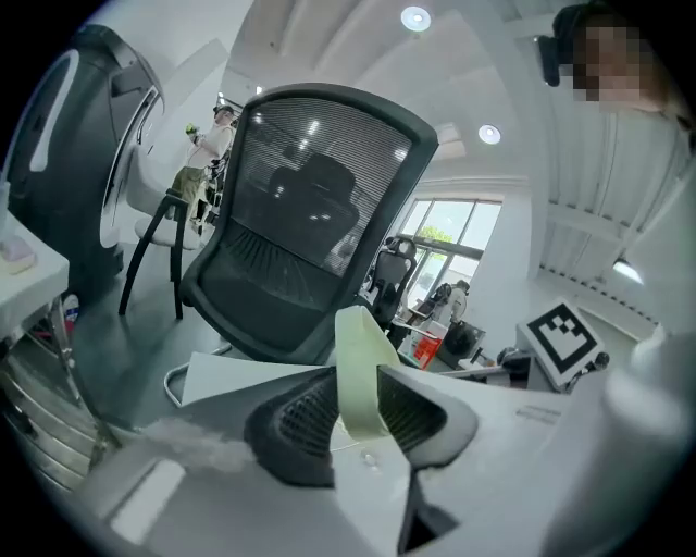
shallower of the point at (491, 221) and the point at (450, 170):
the point at (491, 221)
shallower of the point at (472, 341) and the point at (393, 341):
the point at (393, 341)
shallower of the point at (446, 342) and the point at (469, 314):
the point at (446, 342)
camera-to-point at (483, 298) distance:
292 cm
